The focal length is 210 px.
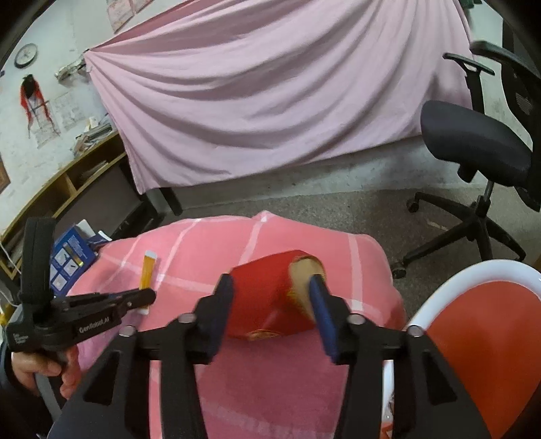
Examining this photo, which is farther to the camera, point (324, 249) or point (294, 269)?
point (324, 249)

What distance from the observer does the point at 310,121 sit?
75.3cm

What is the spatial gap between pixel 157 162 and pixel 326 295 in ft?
3.771

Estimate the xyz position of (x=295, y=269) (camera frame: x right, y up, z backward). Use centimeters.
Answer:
(1.6, -2.7, -12.4)

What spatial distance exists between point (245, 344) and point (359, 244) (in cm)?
14.5

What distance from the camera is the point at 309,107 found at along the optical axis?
72.1 cm

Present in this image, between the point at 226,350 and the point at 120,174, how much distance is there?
1528 mm

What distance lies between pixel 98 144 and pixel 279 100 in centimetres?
90.3

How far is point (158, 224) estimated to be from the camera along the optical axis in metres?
1.384

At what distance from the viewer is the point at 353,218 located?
88.4 cm

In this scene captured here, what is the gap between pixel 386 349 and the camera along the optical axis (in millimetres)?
60

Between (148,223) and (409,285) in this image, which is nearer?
(409,285)

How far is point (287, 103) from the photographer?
28.75 inches

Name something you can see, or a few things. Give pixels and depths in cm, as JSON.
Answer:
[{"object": "red box", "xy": [271, 297], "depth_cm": 12.2}]

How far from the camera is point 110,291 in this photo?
21.3cm

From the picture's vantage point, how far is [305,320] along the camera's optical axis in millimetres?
124

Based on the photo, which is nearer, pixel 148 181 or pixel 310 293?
pixel 310 293

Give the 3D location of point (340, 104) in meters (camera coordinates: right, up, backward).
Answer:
(0.283, 0.476, -0.678)
